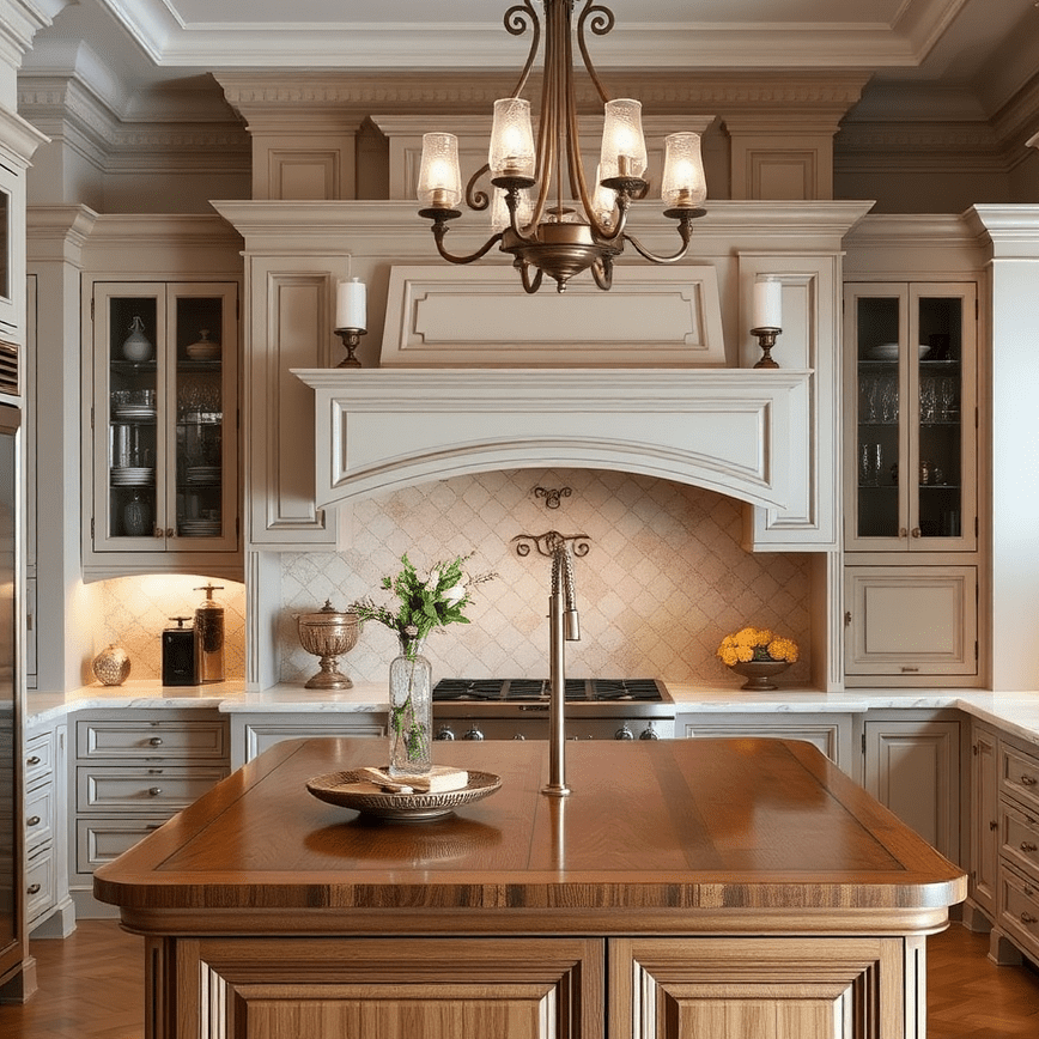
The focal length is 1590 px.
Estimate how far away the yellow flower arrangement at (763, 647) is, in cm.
587.1
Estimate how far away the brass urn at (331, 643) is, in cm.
588.7
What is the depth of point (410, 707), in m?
3.098
